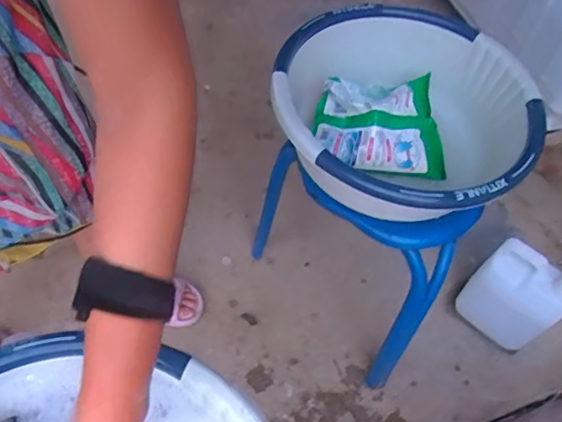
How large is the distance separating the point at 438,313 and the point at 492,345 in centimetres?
11.9

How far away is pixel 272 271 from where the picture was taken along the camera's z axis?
44.46 inches

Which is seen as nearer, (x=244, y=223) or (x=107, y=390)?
(x=107, y=390)

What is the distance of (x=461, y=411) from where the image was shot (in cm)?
98.8

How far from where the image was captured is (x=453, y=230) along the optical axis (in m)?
0.693

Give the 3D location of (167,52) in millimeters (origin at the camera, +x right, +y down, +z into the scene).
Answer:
(-65, -91, 297)

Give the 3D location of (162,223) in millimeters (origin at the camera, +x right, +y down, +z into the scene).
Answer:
(-75, 8, 325)

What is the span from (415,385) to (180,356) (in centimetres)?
67.9

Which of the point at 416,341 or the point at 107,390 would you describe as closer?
the point at 107,390

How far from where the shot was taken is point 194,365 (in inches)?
17.26

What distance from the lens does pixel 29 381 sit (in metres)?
0.445

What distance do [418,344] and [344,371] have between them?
0.164 meters

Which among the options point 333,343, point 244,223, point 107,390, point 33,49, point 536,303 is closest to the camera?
point 107,390

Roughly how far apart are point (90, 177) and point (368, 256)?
61.7cm

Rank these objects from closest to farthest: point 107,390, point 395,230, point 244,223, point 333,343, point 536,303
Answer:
1. point 107,390
2. point 395,230
3. point 536,303
4. point 333,343
5. point 244,223

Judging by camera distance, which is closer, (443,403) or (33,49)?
(33,49)

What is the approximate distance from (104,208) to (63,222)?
0.554m

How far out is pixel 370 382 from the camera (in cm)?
96.6

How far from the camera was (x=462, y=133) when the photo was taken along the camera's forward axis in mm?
789

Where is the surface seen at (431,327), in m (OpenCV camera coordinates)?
(0.310, 0.240, 1.075)

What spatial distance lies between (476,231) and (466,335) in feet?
0.845

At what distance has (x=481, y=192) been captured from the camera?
23.14 inches

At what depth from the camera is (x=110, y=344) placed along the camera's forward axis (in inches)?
12.47
